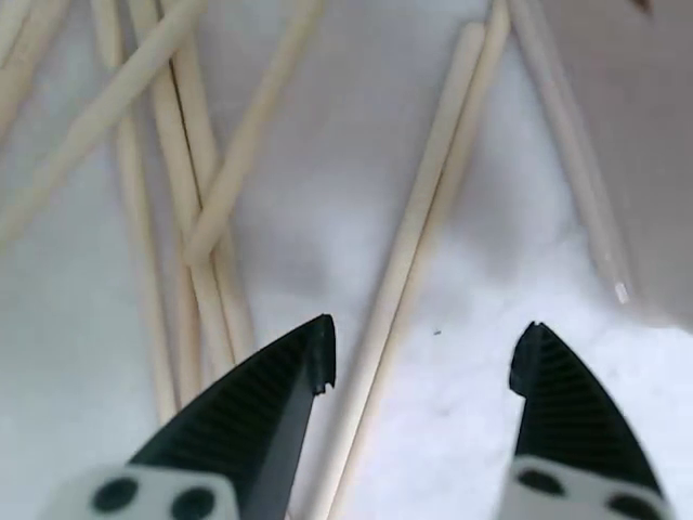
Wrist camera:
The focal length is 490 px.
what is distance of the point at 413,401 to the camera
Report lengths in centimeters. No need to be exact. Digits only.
15
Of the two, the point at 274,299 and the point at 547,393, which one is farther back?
point at 274,299
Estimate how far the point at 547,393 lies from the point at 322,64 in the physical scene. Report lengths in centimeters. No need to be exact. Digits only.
9
